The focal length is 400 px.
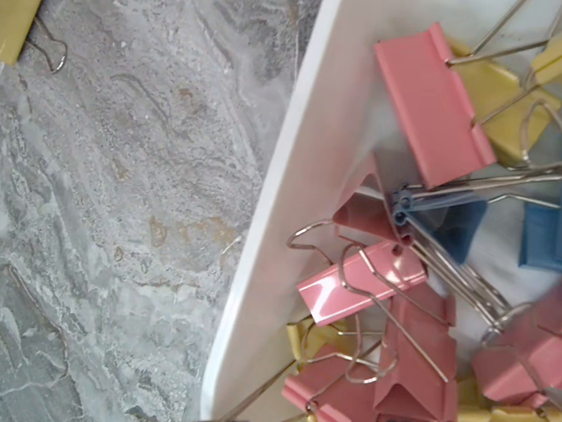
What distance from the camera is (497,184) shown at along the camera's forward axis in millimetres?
129

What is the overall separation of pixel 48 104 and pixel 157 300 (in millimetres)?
137

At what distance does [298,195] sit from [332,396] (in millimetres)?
69

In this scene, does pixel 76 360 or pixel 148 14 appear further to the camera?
pixel 76 360

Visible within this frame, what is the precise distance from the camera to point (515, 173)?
0.453 ft

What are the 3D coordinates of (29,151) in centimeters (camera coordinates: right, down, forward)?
(-16.3, -3.6, 27.9)

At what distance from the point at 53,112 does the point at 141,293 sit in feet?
0.397

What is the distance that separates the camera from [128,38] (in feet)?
0.774

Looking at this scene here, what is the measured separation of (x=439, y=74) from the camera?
0.134 metres

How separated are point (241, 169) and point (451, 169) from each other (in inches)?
4.37

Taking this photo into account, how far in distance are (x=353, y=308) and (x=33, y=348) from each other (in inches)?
9.76

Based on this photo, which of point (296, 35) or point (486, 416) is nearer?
point (486, 416)

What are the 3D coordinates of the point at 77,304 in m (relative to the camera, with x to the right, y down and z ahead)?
(-0.129, 0.056, 0.271)

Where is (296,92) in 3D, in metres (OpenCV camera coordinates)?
(0.005, -0.033, 0.120)

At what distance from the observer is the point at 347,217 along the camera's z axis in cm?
12.8

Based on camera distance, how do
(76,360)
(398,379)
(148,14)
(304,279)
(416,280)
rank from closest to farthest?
(398,379), (416,280), (304,279), (148,14), (76,360)

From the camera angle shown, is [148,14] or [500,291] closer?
[500,291]

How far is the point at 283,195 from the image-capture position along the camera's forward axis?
0.421 ft

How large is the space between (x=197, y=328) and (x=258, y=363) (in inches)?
3.11

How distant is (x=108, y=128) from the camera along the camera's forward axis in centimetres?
24.7

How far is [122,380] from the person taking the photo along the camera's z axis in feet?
0.848

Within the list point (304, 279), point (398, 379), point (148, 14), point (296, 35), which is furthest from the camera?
point (148, 14)

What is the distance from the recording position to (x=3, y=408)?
1.038 feet
